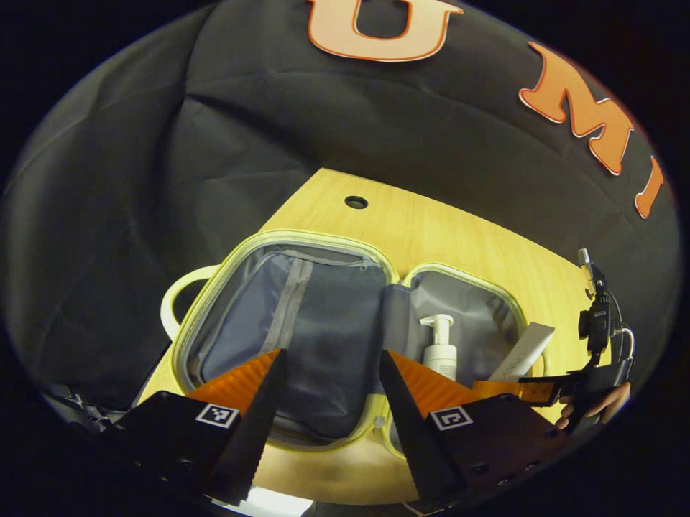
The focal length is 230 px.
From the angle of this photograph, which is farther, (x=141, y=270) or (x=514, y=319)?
(x=141, y=270)

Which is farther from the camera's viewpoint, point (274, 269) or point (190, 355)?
point (274, 269)

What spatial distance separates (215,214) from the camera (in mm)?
684

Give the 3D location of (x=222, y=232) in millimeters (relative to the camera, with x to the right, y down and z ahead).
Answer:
(-436, -109, 735)

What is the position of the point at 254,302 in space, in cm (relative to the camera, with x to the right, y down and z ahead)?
(-11.9, 6.6, 28.0)

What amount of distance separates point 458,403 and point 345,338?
7.73 inches

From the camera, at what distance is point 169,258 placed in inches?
25.09

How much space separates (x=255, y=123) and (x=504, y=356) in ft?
2.754

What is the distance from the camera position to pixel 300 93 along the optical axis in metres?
0.418

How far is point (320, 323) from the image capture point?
0.274m

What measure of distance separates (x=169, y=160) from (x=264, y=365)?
28.53 inches

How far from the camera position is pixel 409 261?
44.0 centimetres

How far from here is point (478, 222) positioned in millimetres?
596

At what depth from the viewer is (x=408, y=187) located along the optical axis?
60.9 cm

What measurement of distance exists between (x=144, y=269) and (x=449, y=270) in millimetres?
844

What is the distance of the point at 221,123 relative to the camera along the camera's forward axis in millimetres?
495

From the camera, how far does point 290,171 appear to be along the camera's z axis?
2.187ft

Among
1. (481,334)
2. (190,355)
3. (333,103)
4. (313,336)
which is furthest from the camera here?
(333,103)

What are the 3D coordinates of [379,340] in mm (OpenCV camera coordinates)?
(40, 106, 246)

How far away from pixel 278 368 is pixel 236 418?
6.0cm

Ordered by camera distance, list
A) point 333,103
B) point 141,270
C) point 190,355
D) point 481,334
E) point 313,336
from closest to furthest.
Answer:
point 190,355 → point 313,336 → point 481,334 → point 333,103 → point 141,270

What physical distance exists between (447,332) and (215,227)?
0.774 m
